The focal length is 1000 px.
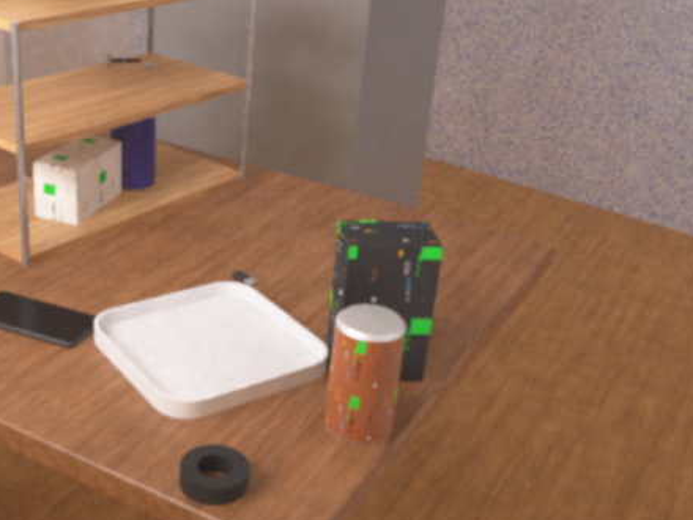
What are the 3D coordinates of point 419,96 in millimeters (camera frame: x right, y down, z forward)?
(162, -364, 2266)

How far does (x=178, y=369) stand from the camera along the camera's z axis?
3.437 ft

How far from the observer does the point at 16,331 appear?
3.535ft

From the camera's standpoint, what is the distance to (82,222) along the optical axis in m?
1.330

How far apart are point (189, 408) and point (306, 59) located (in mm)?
1150

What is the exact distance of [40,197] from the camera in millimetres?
1320

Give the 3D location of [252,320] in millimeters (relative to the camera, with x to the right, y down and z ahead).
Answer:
(-109, 70, 1157)

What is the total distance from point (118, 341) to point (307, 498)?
31.6cm

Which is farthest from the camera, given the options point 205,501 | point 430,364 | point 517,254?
point 517,254

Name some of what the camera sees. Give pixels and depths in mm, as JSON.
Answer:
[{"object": "phone", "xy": [35, 319], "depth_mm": 1099}, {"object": "box", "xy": [77, 178], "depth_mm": 1297}]

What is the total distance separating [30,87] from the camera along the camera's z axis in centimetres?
136.6

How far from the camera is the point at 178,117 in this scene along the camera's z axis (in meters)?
2.171

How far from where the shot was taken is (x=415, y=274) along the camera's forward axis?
1021 mm

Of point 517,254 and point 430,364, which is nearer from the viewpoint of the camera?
point 430,364

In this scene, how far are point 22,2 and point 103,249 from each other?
12.83 inches

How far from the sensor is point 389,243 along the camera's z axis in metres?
1.008

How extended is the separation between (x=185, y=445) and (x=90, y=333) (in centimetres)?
22.4
